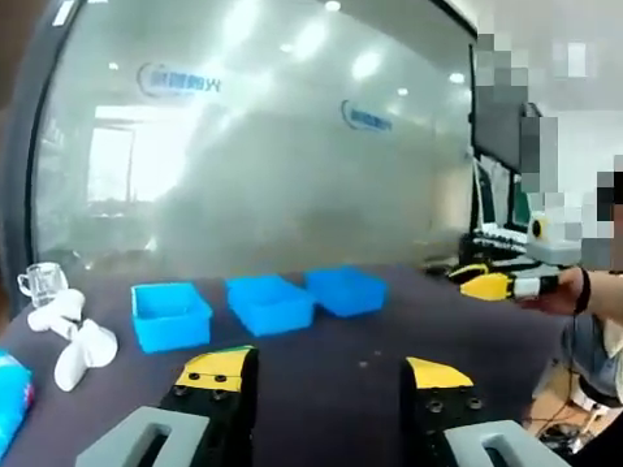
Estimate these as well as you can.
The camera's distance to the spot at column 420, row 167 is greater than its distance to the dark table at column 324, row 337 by 618mm.
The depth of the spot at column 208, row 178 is 683mm.
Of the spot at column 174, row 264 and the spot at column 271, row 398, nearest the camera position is the spot at column 271, row 398.
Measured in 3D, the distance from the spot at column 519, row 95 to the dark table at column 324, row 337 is 1304mm.
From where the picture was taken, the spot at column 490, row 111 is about 715mm away.
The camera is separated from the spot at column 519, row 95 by 873mm.
